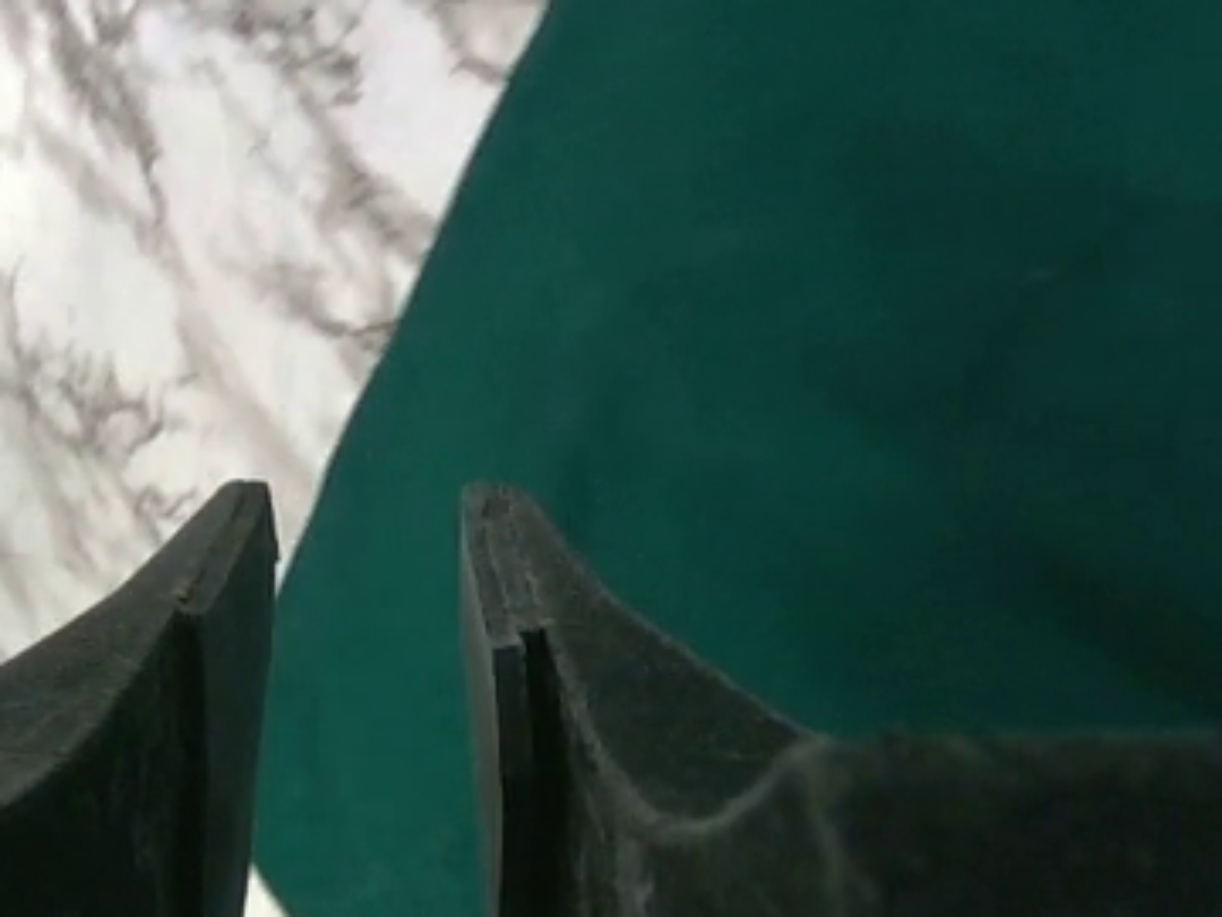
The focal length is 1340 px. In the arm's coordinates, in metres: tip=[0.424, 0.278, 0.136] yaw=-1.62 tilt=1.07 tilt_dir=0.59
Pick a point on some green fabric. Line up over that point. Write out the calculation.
Green fabric: at (969, 270)
Spot straight below the gripper: (680, 441)
Offset right in the picture: about 0.039 m
Offset up in the picture: about 0.026 m
Picture right, in the arm's axes = (cos(yaw), sin(yaw)) = (cos(-1.62), sin(-1.62)) = (-0.049, -0.999)
Picture up, in the arm's axes = (-sin(yaw), cos(yaw)) = (0.999, -0.049)
Move = offset right * picture right + offset up * picture up = 0.039 * (-0.049, -0.999) + 0.026 * (0.999, -0.049) = (0.024, -0.040) m
Target = tip + move = (0.424, 0.278) + (0.024, -0.040) = (0.448, 0.238) m
Distance to move = sqrt(0.024^2 + (-0.040)^2) = 0.047 m
Lined up before moving (within 0.02 m)? 0.047 >= 0.02, so no
